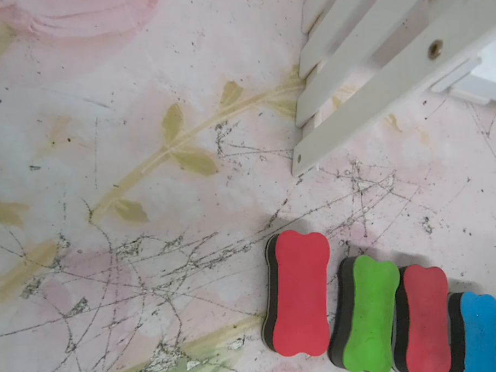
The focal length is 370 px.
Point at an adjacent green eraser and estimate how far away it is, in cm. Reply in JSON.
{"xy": [359, 349], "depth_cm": 23.5}
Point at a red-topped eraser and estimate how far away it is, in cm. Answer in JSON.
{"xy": [298, 254], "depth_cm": 23.1}
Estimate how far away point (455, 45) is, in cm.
12.6
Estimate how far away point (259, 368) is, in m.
0.231
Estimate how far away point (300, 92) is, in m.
0.275
